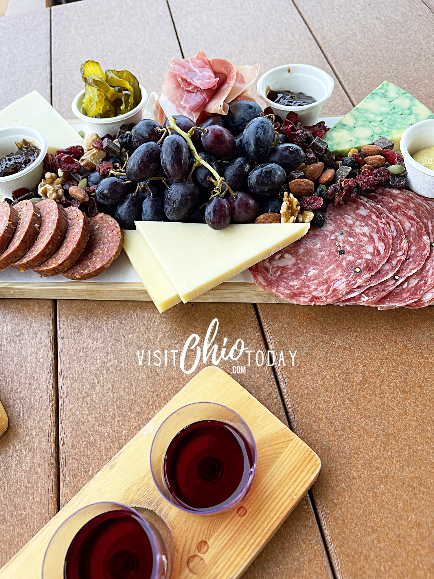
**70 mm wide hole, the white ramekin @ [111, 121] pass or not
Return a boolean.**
True

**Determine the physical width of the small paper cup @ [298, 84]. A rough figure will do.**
I'd put it at 63 mm.

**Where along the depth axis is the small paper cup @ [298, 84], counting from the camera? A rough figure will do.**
That's 488 mm.

